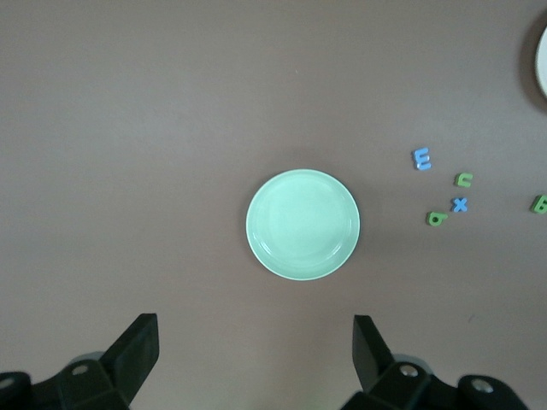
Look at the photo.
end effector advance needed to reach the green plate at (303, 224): 44.2 cm
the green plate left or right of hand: right
